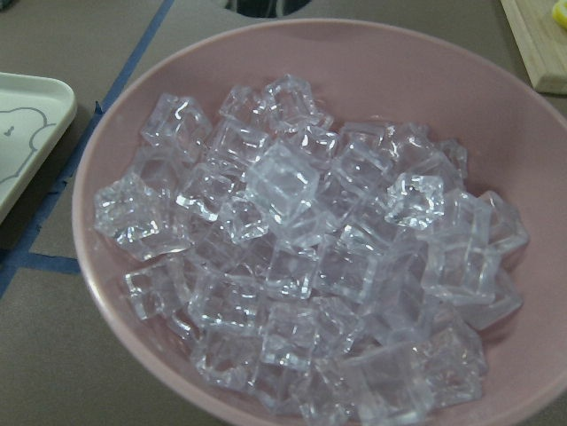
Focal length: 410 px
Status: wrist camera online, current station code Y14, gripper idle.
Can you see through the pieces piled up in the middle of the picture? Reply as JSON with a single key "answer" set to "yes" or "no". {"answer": "yes"}
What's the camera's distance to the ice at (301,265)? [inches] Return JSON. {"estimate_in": 7.1}
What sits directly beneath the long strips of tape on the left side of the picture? A grey-brown surface
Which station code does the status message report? Y14
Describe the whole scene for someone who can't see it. A large pink bowl full of clear, ice-like cubes sits on a grey-brown surface marked with blue tape. Part of a white tray with a line drawing on it shows at the left. In the top right corner is the edge of a light wooden board with something yellow on it.
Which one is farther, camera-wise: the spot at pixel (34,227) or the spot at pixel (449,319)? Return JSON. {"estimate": "spot at pixel (34,227)"}
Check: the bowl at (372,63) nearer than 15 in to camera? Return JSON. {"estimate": true}
